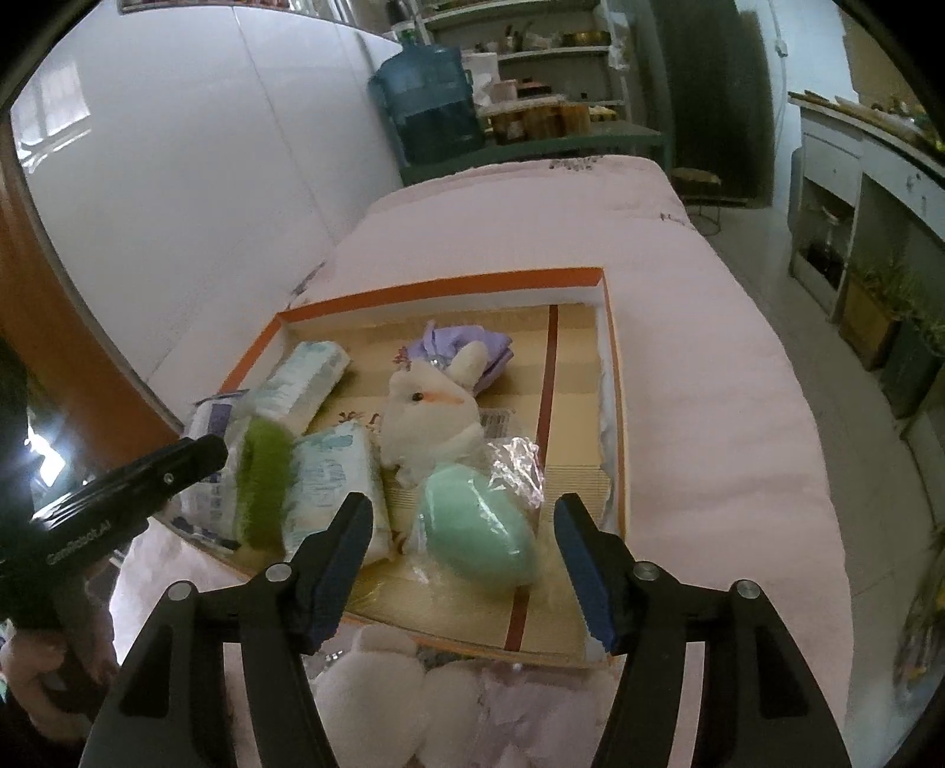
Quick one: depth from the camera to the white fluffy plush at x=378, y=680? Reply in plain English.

The depth at the white fluffy plush at x=378, y=680 is 8.5 cm.

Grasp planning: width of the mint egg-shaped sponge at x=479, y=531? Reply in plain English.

The physical width of the mint egg-shaped sponge at x=479, y=531 comes out to 3.6 cm.

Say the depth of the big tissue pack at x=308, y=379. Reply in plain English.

The range from the camera to the big tissue pack at x=308, y=379 is 23.0 cm.

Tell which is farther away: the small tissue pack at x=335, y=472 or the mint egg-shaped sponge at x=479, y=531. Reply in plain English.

Out of the small tissue pack at x=335, y=472 and the mint egg-shaped sponge at x=479, y=531, the one further from the camera is the small tissue pack.

